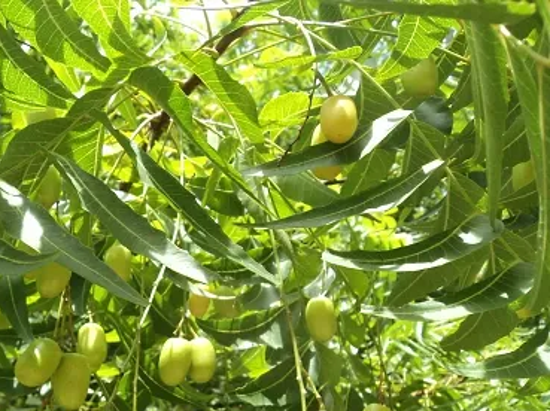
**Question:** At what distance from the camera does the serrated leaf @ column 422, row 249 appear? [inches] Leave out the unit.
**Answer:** 14.4

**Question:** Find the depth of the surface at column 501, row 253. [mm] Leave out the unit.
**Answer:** 401

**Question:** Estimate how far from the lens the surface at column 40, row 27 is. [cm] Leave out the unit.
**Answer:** 35.8

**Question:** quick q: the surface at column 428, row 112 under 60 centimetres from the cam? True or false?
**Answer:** True.

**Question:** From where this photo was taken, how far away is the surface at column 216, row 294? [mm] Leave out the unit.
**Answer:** 452

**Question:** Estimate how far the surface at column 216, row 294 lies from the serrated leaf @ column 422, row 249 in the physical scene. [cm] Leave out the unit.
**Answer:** 10.2

